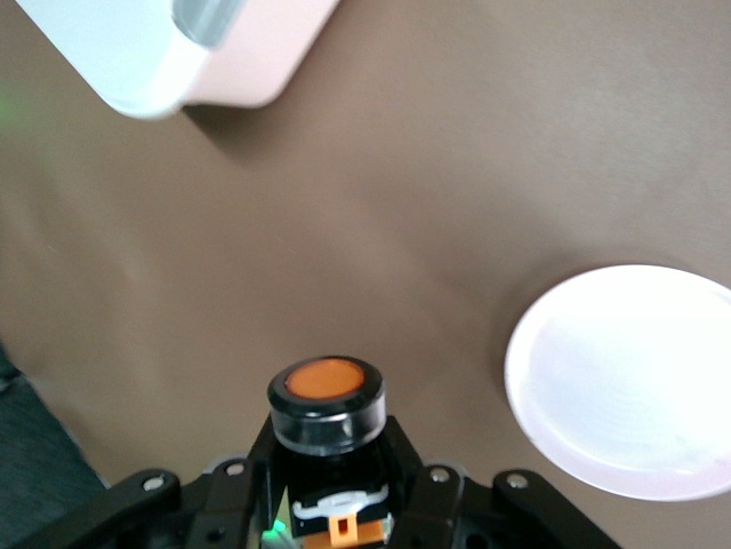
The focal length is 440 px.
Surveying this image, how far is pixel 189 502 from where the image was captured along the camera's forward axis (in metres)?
0.11

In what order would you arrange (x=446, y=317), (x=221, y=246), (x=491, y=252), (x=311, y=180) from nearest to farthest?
(x=491, y=252), (x=446, y=317), (x=311, y=180), (x=221, y=246)

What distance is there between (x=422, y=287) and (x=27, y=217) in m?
0.61

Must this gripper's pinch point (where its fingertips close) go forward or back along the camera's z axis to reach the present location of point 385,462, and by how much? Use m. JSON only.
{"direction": "back", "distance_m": 0.033}

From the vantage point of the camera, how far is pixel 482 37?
0.35m

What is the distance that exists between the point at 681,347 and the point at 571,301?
0.08 metres

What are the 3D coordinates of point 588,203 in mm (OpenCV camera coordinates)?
(169, -56, 336)

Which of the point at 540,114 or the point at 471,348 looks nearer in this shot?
the point at 540,114

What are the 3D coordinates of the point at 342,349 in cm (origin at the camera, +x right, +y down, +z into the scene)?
(-2.7, 7.5, 45.5)

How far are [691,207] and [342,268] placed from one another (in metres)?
0.29

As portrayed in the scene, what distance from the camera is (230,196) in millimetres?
481

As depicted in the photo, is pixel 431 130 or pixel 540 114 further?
pixel 431 130

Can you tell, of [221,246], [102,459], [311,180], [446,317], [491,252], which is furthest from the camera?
[102,459]

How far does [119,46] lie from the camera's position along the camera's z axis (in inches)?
11.92

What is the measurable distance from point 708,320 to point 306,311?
1.130 ft

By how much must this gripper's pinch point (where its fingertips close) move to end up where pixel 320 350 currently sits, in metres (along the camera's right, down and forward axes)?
(-0.040, 0.018, 0.304)

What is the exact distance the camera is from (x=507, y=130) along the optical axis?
35.1 cm

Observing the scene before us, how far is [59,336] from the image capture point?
0.67m

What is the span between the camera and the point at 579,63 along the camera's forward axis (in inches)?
12.66

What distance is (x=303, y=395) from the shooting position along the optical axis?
0.13 meters

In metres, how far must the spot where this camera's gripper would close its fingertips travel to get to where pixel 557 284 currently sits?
0.26

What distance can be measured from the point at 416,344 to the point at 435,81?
233mm

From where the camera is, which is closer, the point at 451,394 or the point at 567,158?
the point at 567,158

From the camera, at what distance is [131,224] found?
55.4cm

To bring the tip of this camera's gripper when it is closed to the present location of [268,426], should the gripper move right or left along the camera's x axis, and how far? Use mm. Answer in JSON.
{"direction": "left", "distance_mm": 22}

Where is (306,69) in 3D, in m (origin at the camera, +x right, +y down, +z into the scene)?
(-0.058, -0.195, 0.415)

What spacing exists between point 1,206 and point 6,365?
0.890 feet
